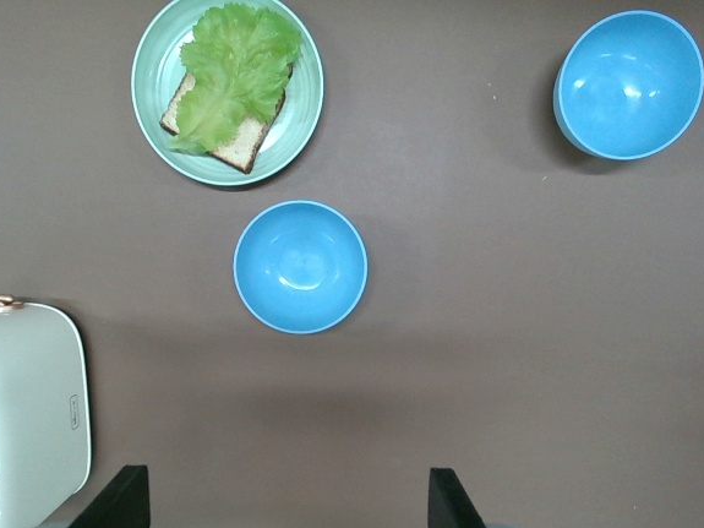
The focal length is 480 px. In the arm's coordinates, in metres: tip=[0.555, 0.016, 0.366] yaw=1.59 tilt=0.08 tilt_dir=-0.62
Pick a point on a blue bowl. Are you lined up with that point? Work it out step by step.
Blue bowl: pixel (299, 264)
Spot straight below the gripper: (327, 307)
Gap right in the picture ≈ -0.030 m
Gap up in the picture ≈ 0.046 m
Picture right, in the arm's axes = (cos(yaw), sin(yaw)) = (cos(1.59), sin(1.59)) = (-0.019, 1.000)
Picture up, in the arm's axes = (-sin(yaw), cos(yaw)) = (-1.000, -0.019)
Move = gap right × picture right + gap up × picture up = -0.030 × (-0.019, 1.000) + 0.046 × (-1.000, -0.019) = (-0.045, -0.031) m
New position = tip + move = (0.555, 0.016) + (-0.045, -0.031) = (0.510, -0.015) m
Distance to move = √((-0.045)² + (-0.031)²) = 0.055 m
Lined up (within 0.02 m)? 0.055 ≥ 0.02, so no
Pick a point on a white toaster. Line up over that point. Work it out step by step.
White toaster: pixel (7, 452)
Spot straight below the gripper: (327, 307)
Gap right in the picture ≈ -0.279 m
Gap up in the picture ≈ -0.105 m
Picture right, in the arm's axes = (cos(yaw), sin(yaw)) = (cos(1.59), sin(1.59)) = (-0.019, 1.000)
Picture up, in the arm's axes = (-sin(yaw), cos(yaw)) = (-1.000, -0.019)
Move = gap right × picture right + gap up × picture up = -0.279 × (-0.019, 1.000) + (-0.105) × (-1.000, -0.019) = (0.110, -0.277) m
New position = tip + move = (0.555, 0.016) + (0.110, -0.277) = (0.665, -0.261) m
Distance to move = √(0.110² + (-0.277)²) = 0.298 m
Lined up already (within 0.02 m)? 0.298 ≥ 0.02, so no
